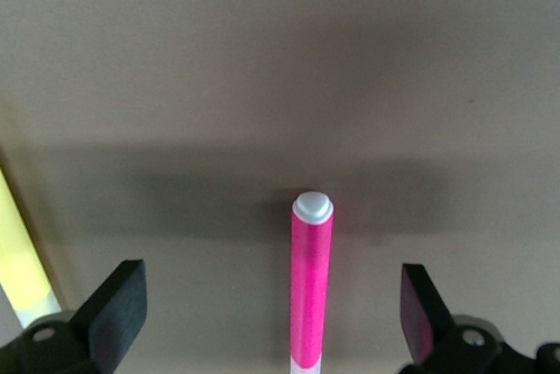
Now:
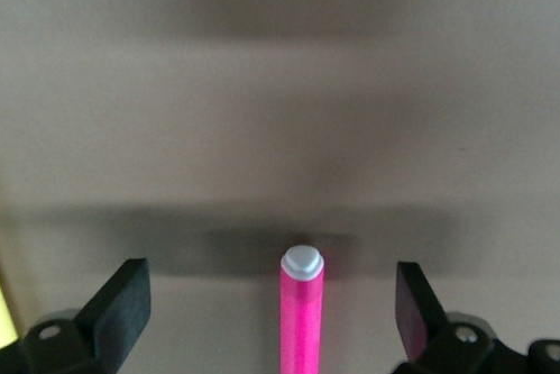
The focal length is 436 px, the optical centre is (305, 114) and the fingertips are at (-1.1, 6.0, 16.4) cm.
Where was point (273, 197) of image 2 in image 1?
[285, 144]
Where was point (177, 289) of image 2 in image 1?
[193, 235]
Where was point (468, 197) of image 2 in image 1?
[474, 148]
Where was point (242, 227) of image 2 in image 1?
[256, 173]
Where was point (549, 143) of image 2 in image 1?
[555, 94]
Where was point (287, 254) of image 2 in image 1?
[299, 199]
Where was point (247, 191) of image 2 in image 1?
[260, 139]
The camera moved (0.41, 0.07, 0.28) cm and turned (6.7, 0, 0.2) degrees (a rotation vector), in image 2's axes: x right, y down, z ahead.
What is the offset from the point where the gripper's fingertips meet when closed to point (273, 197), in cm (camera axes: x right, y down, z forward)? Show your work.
In image 1: (285, 144)
Lens distortion: small
Without the rotation = (285, 144) rotated by (-6.7, 0, -0.2) degrees = (285, 196)
Parallax in x = 285 − 273 = 12 px
Pixels from centre = 285 − 305 = -20 px
Depth = (focal length × move right − pixels from centre × move ahead) / parallax = (436 × 0.41 − (-20) × 0.28) / 12 = (178.76 − (-5.6)) / 12 = 184.36 / 12 = 15.4 cm
Right of the camera = (x − centre x) × depth / focal length = (273 − 305) × 15.4 / 436 = -1.1 cm
Down from the camera = (y − centre y) × depth / focal length = (197 − 114) × 15.4 / 436 = 2.9 cm
From the fingertips = (right, down, depth) − fingertips = (-1.1, 2.9, 15.4) − (-1.1, 6.0, 16.4) = (0.0, -3.1, -1.0) cm
Would the fingertips close on that exact spot? no
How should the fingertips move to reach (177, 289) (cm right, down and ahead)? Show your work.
In image 1: (193, 235)
Lens distortion: small
Without the rotation = (193, 235) rotated by (-6.7, 0, -0.2) degrees = (189, 292)
Parallax in x = 189 − 177 = 12 px
Pixels from centre = 189 − 305 = -116 px
Depth = (focal length × move right − pixels from centre × move ahead) / parallax = (436 × 0.41 − (-116) × 0.28) / 12 = (178.76 − (-32.48)) / 12 = 211.24 / 12 = 17.6 cm
Right of the camera = (x − centre x) × depth / focal length = (177 − 305) × 17.6 / 436 = -5.2 cm
Down from the camera = (y − centre y) × depth / focal length = (289 − 114) × 17.6 / 436 = 7.1 cm
From the fingertips = (right, down, depth) − fingertips = (-5.2, 7.1, 17.6) − (-1.1, 6.0, 16.4) = (-4.1, 1.1, 1.2) cm
Would the fingertips close on that exact spot? maybe
